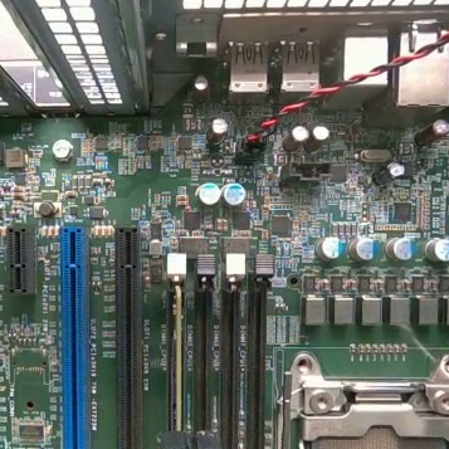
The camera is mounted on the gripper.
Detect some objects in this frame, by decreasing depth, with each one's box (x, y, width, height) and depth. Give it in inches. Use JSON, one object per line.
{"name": "black RAM slot", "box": [6, 228, 32, 68], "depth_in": 7.2}
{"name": "silver cylindrical capacitor", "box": [314, 236, 27, 26], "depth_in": 7.1}
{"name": "silver cylindrical capacitor", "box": [347, 236, 28, 27], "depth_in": 7.1}
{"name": "silver cylindrical capacitor", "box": [385, 238, 29, 24], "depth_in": 7.1}
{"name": "silver cylindrical capacitor", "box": [206, 118, 23, 29], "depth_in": 7.0}

